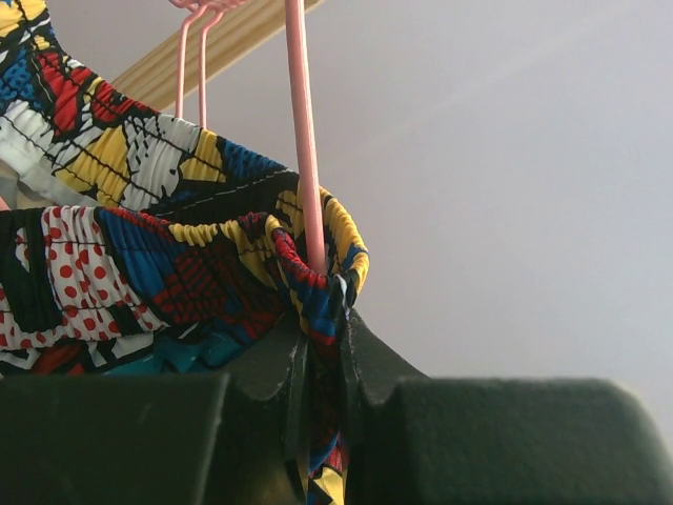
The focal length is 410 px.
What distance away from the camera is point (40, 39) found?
0.200m

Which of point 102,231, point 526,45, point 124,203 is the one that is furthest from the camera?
point 526,45

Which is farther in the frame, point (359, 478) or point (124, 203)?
point (124, 203)

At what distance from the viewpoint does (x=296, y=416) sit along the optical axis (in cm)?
8.2

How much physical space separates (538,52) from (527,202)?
0.186 meters

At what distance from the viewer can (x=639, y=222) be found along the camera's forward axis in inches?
21.57

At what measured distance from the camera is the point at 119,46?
1.663 feet

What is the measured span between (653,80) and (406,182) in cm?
30.7

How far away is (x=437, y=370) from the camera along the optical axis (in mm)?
696

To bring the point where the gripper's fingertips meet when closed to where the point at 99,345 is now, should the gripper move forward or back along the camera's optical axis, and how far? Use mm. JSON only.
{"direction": "forward", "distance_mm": 29}

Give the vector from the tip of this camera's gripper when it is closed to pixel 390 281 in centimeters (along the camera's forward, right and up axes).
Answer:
(48.4, 9.7, -2.0)

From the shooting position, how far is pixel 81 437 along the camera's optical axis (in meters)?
0.031

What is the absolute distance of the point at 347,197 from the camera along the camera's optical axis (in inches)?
22.91

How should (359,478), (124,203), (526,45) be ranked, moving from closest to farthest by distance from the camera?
(359,478), (124,203), (526,45)

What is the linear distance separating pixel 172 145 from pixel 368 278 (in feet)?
1.550

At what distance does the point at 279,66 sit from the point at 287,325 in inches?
18.85

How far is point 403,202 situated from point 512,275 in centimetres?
19.9

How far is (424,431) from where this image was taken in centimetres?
3.2

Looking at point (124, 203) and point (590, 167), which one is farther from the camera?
point (590, 167)

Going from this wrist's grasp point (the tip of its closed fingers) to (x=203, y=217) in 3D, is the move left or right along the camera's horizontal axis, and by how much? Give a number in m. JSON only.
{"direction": "left", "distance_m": 0.054}

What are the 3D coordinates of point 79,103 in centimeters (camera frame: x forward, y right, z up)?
(20.5, -12.5, 7.7)

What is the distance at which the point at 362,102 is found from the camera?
1.725 ft

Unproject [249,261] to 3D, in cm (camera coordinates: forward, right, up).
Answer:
(15.3, -2.9, -0.2)

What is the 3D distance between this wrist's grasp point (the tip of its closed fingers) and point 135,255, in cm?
7.8

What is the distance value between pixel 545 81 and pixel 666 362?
0.482m

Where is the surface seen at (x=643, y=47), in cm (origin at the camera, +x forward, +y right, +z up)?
(46.6, 36.0, 23.8)

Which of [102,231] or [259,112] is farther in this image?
[259,112]
